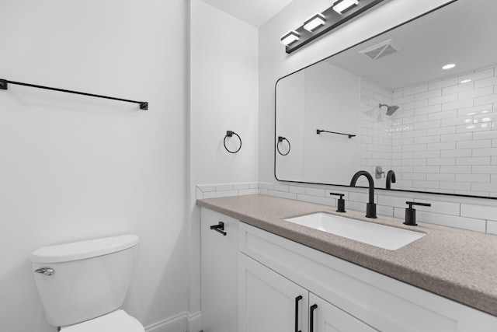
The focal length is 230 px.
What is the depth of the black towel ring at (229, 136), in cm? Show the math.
Edge pixels: (232, 130), (232, 154)
Physical size ≈ 18.9 cm
Size in the image = 154 - 130 = 24 px
Distance = focal length × physical size / size in the image = 230 × 18.9 / 24 = 181.1 cm
